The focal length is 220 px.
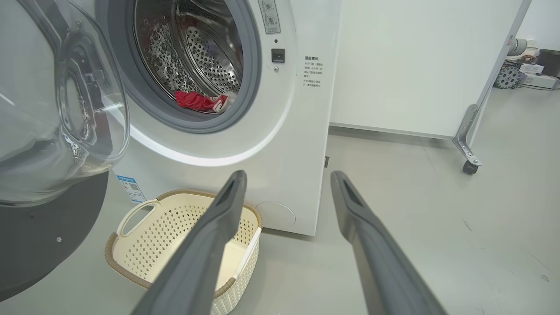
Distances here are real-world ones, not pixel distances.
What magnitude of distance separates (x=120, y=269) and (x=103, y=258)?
26.3cm

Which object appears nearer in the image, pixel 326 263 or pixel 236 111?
pixel 236 111

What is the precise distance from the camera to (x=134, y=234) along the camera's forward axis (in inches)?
18.09

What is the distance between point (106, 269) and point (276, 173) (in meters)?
0.487

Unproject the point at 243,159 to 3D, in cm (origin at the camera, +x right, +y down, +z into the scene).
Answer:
(-7.6, -3.3, 45.6)

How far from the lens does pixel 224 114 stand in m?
0.421

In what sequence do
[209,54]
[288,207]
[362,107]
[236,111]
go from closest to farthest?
[236,111]
[288,207]
[209,54]
[362,107]

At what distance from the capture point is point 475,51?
2.400ft

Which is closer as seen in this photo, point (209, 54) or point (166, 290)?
point (166, 290)

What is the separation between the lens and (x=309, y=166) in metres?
0.433

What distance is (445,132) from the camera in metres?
0.908

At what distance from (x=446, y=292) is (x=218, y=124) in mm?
625

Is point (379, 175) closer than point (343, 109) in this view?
Yes

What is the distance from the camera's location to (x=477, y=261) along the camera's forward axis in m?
0.525

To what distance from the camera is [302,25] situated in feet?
0.980

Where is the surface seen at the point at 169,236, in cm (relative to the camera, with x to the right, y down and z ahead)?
(-28.4, 16.2, 55.3)

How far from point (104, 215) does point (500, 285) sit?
3.587 feet

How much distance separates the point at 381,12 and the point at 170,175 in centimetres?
88.2

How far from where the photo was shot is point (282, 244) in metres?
0.583

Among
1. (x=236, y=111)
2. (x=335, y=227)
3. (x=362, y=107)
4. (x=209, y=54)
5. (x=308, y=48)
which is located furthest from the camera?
(x=362, y=107)

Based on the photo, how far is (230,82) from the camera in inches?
30.16

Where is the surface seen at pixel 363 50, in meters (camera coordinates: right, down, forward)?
(0.328, -0.481, 0.817)

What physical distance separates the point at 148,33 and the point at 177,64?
0.116 meters
